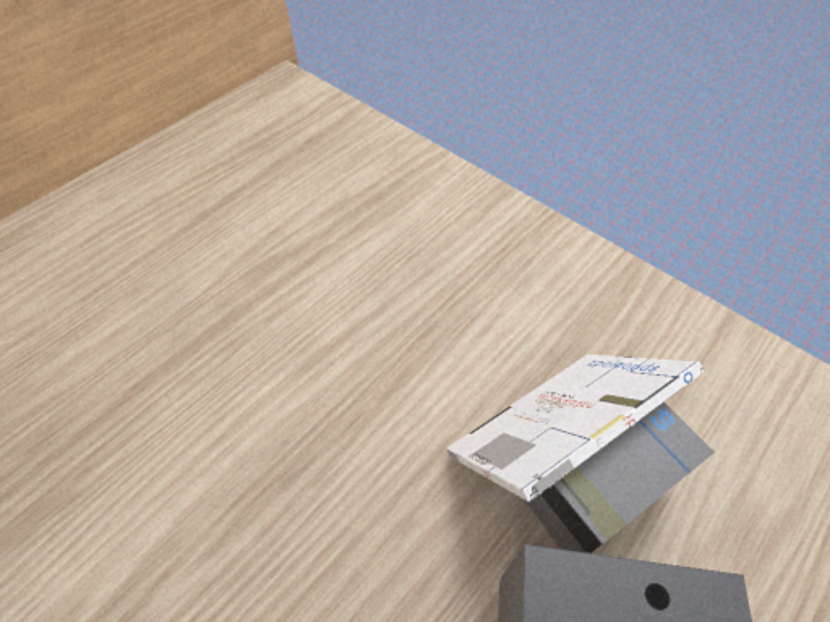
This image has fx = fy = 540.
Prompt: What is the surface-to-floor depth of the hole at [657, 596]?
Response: 0.011m.

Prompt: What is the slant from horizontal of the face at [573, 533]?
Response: 90°.

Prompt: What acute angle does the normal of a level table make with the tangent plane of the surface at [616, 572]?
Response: 90°.

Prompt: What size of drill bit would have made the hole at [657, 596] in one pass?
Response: 0.008m.

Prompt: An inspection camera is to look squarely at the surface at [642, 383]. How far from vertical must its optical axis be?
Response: 53°.

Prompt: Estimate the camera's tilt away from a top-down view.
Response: 34°.

